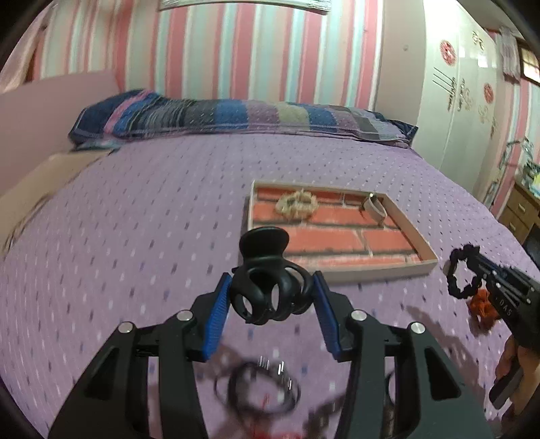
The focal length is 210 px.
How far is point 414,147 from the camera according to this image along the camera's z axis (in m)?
1.150

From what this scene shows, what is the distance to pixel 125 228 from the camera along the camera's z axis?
1.079 feet

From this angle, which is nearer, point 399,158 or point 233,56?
point 399,158

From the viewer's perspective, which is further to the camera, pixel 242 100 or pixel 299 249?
pixel 242 100

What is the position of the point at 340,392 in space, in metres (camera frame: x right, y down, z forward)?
(0.071, 0.173, 0.150)

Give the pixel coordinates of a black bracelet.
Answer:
(263, 388)

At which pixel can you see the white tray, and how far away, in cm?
(427, 267), 27.7 cm

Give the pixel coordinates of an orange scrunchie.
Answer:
(483, 304)

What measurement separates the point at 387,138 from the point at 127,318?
1455 millimetres

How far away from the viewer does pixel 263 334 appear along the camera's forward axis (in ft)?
0.681

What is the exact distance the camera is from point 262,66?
1274mm

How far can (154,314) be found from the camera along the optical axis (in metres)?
0.205

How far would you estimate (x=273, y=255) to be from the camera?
120 mm

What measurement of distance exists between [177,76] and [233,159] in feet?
4.150

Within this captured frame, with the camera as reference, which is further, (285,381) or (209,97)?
(209,97)

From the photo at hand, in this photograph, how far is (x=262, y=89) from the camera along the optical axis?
4.569 ft

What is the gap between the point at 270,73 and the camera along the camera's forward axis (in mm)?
1316

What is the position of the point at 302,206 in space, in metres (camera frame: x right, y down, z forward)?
(0.060, -0.029, 0.389)

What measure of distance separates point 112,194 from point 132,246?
244 mm

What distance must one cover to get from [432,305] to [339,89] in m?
1.758
